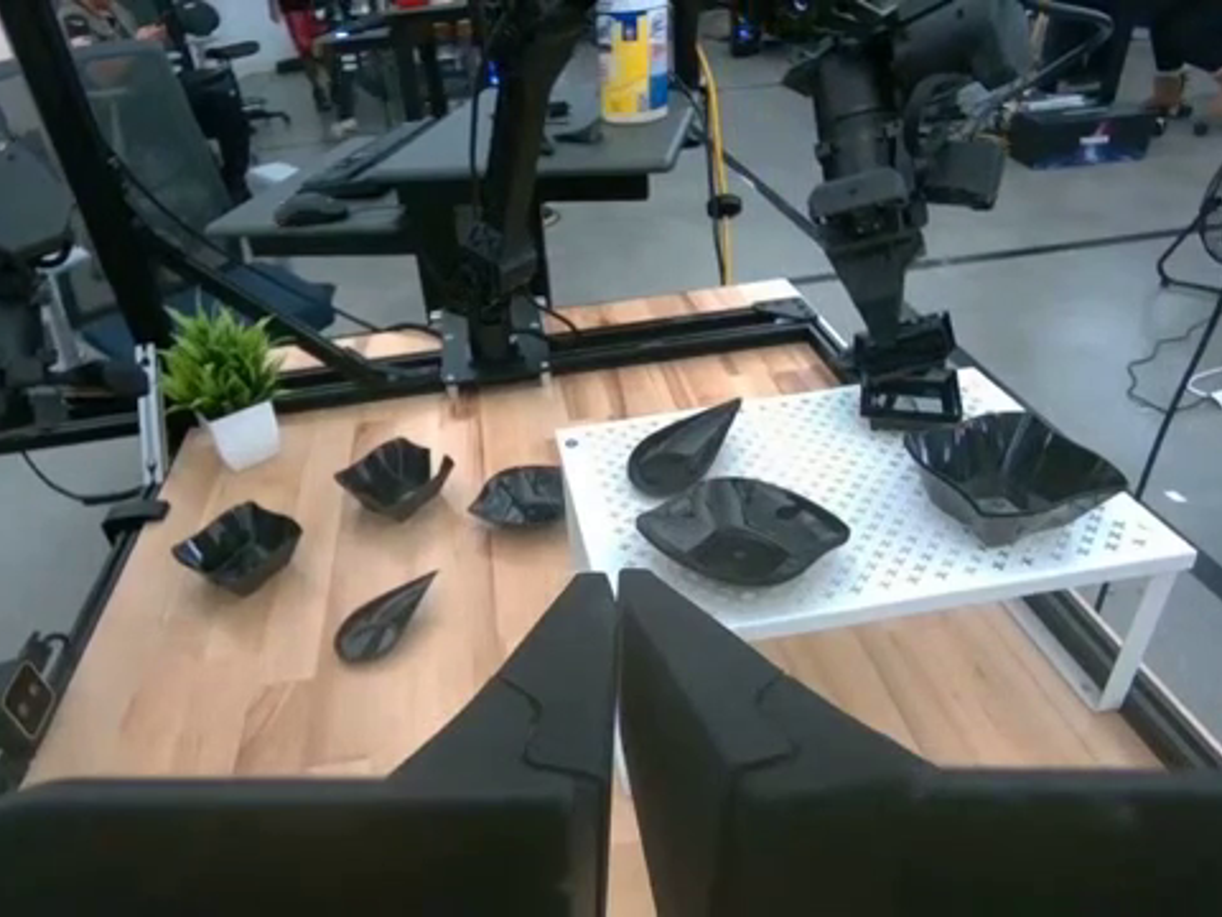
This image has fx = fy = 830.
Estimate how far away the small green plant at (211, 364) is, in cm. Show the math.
Physical size ≈ 10.6 cm
Opposite edges: (164, 364), (278, 364)
Apparent size = 278 − 164 = 114 px
Distance = focal length × physical size ÷ apparent size = 830 × 10.6 ÷ 114 = 77.2 cm
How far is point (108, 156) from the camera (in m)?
0.771
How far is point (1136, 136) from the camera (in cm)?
378.1
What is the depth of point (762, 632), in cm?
42.8
